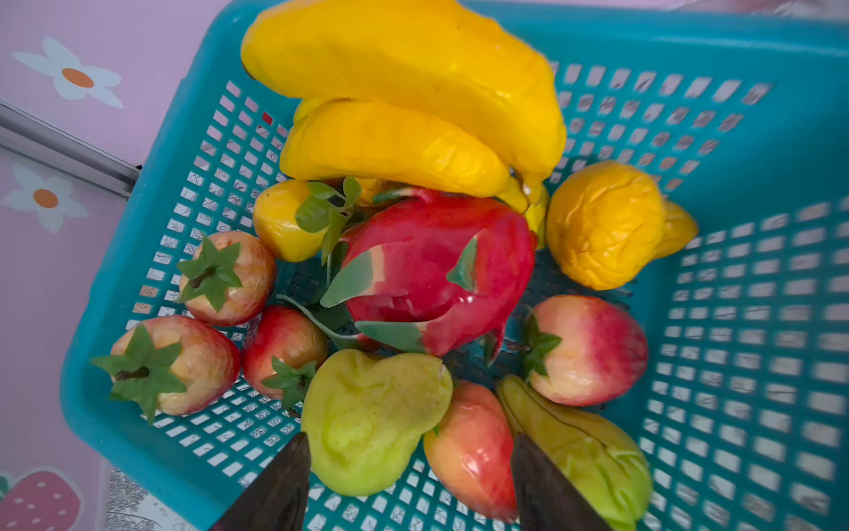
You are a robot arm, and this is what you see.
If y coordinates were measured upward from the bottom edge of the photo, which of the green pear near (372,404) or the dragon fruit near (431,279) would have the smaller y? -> the green pear
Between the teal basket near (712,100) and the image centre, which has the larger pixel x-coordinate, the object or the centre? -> the object
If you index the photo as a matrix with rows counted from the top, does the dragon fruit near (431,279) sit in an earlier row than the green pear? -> yes
